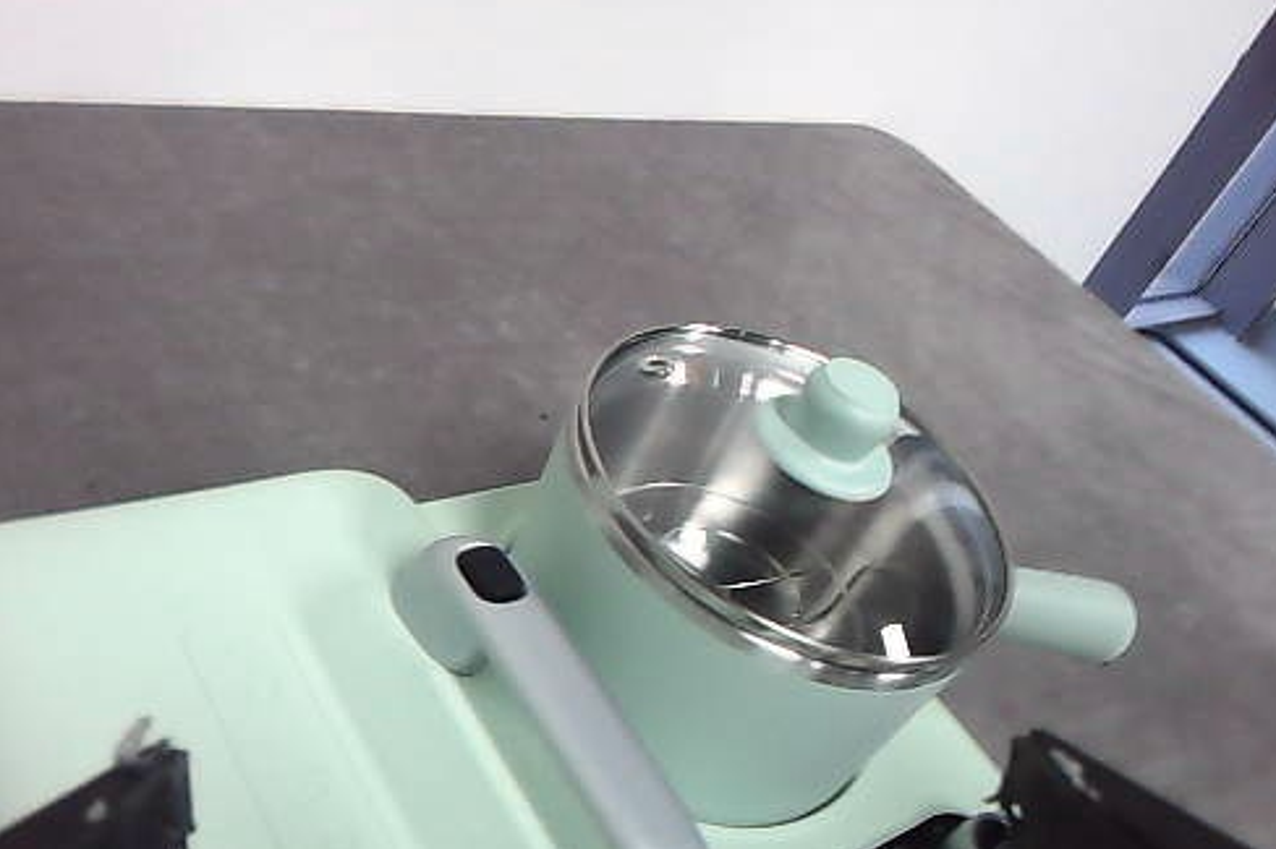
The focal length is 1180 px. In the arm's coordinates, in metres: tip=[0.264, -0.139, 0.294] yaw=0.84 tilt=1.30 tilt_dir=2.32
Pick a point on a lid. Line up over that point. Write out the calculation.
Lid: pixel (764, 476)
Where the gripper would land: below the image
Error right in the image ≈ 0.089 m
Error up in the image ≈ 0.226 m
Image right, in the arm's axes = (cos(yaw), sin(yaw)) = (cos(0.84), sin(0.84)) = (0.667, 0.745)
Image up, in the arm's axes = (-sin(yaw), cos(yaw)) = (-0.745, 0.667)
Move = error right × image right + error up × image up = 0.089 × (0.667, 0.745) + 0.226 × (-0.745, 0.667) = (-0.109, 0.217) m
Target = tip + move = (0.264, -0.139) + (-0.109, 0.217) = (0.155, 0.078) m
Length of the move = √((-0.109)² + 0.217²) = 0.243 m
Already lined up (within 0.02 m)? 0.243 ≥ 0.02, so no
